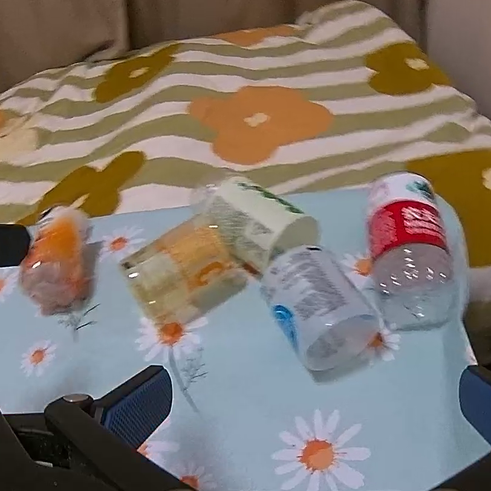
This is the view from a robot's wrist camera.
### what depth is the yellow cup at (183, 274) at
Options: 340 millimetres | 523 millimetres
340 millimetres

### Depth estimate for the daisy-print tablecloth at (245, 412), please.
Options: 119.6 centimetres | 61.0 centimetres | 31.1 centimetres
31.1 centimetres

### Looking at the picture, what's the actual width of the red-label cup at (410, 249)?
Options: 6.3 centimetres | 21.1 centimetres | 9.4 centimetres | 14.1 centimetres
6.3 centimetres

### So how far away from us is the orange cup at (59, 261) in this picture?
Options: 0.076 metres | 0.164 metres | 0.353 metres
0.353 metres

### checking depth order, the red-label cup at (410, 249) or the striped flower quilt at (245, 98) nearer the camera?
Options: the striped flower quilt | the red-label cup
the red-label cup

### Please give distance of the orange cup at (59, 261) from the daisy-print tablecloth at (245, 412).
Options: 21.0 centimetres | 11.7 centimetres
21.0 centimetres

